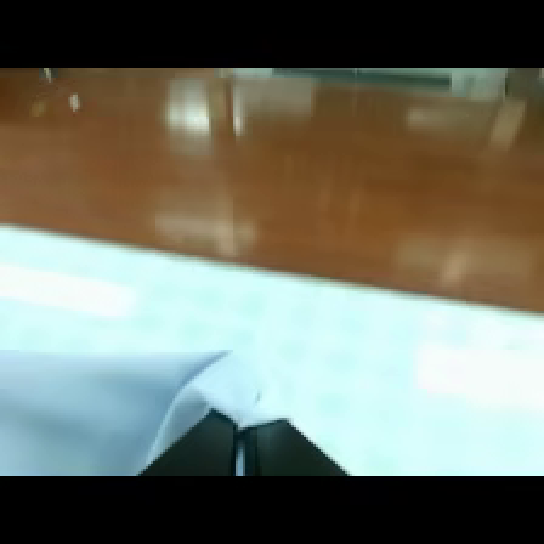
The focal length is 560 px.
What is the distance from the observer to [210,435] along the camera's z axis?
0.156 meters

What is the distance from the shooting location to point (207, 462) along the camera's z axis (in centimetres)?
13.8
